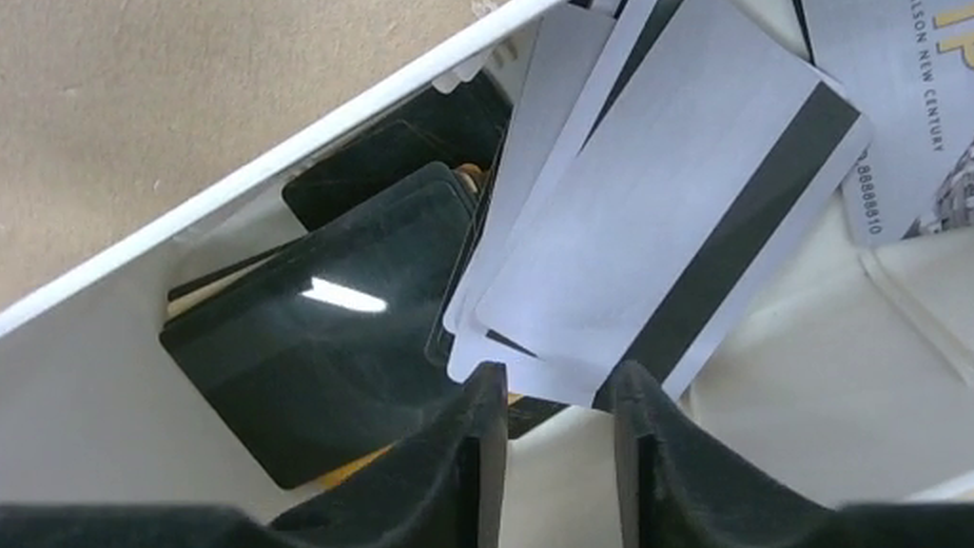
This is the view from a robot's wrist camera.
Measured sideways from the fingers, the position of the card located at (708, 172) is 3.3cm right.
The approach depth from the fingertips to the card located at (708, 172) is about 4.4cm.
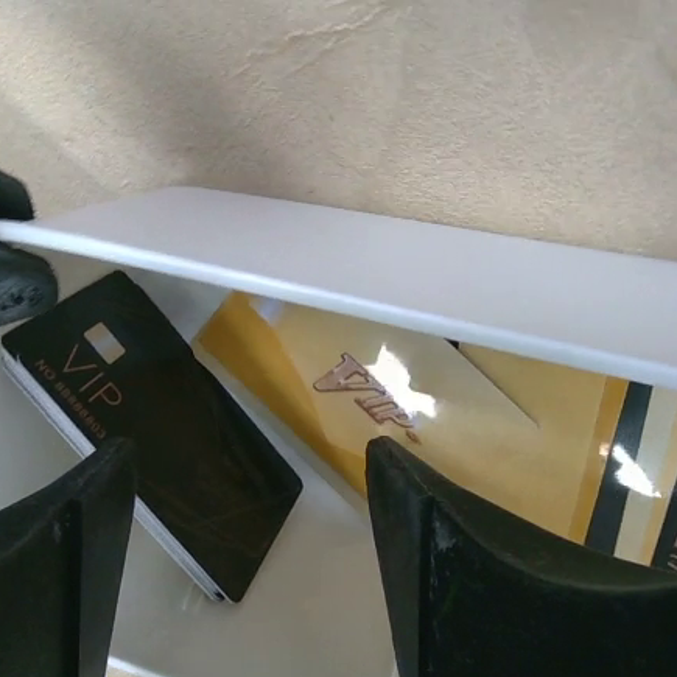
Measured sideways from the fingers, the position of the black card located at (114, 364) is 3.6cm left.
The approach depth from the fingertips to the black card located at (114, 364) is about 2.3cm.
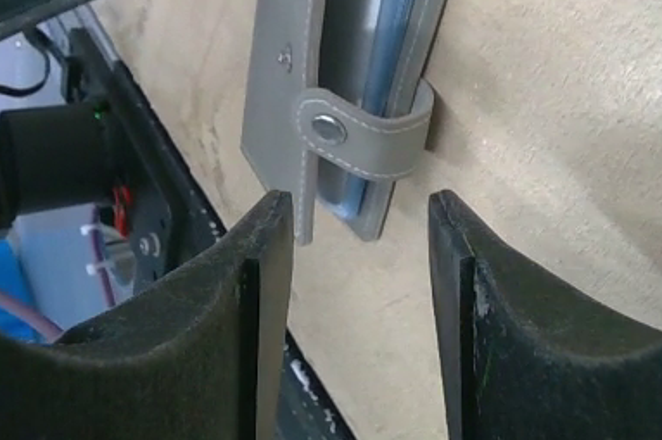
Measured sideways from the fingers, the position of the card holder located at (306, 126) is 1.5cm left.
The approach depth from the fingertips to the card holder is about 3.4cm.
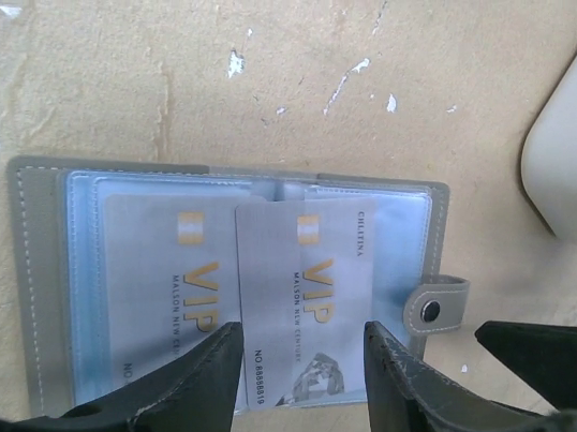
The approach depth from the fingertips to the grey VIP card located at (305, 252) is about 2.8cm.
